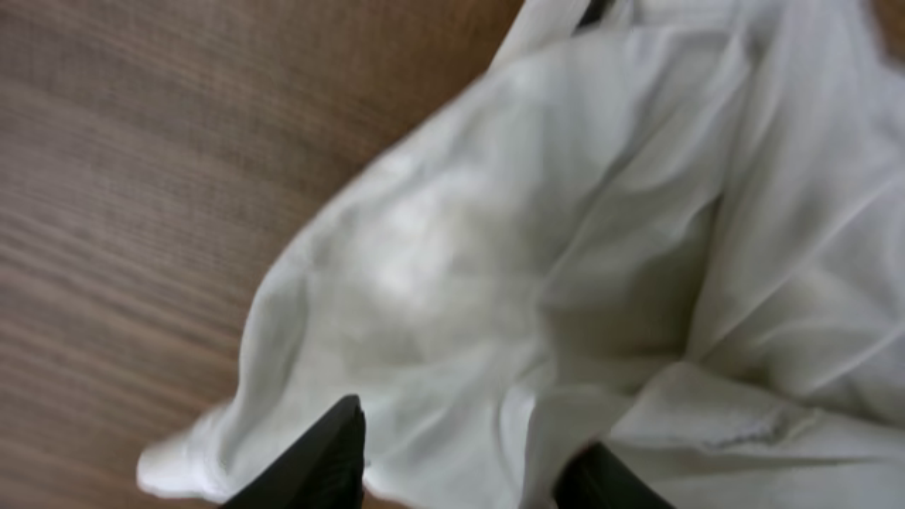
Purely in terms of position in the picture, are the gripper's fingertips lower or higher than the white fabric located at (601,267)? lower
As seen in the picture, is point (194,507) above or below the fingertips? below
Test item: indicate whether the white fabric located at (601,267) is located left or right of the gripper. right
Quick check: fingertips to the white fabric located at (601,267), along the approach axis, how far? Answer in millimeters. 33 millimeters
